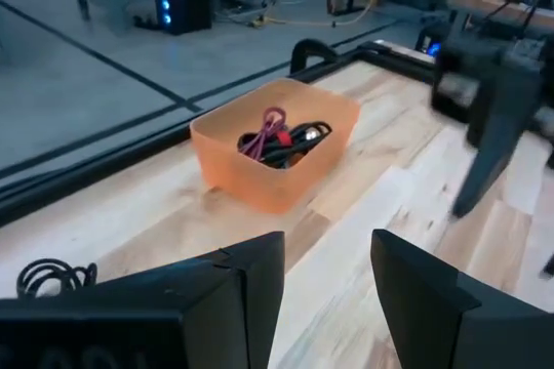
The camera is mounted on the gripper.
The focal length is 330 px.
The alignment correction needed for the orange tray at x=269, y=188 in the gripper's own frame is 1.5 inches to the left and 2.3 inches down.
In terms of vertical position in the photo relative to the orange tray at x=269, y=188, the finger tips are further down.
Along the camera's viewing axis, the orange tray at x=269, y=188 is 13.1 inches out.
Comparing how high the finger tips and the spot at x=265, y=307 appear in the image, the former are higher.
